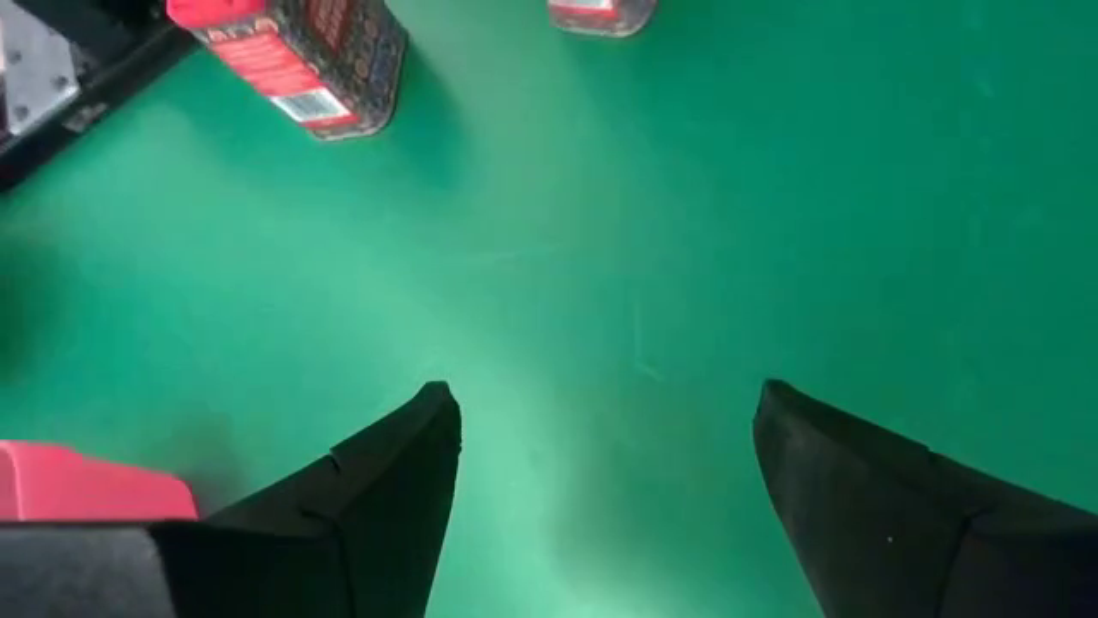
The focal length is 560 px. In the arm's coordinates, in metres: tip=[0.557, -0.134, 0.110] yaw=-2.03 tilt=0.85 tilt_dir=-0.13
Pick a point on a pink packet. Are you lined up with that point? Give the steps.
Pink packet: at (294, 62)
Where the gripper would land, going straight down: (676, 479)
Error right in the image ≈ -0.121 m
Error up in the image ≈ 0.153 m
Image right, in the arm's axes = (cos(yaw), sin(yaw)) = (cos(-2.03), sin(-2.03)) = (-0.443, -0.896)
Image up, in the arm's axes = (-sin(yaw), cos(yaw)) = (0.896, -0.443)
Move = error right · image right + error up · image up = -0.121 · (-0.443, -0.896) + 0.153 · (0.896, -0.443) = (0.191, 0.041) m
Target = tip + move = (0.557, -0.134) + (0.191, 0.041) = (0.748, -0.093) m
Length of the move = √(0.191² + 0.041²) = 0.195 m
Lined up (within 0.02 m)? 0.195 ≥ 0.02, so no
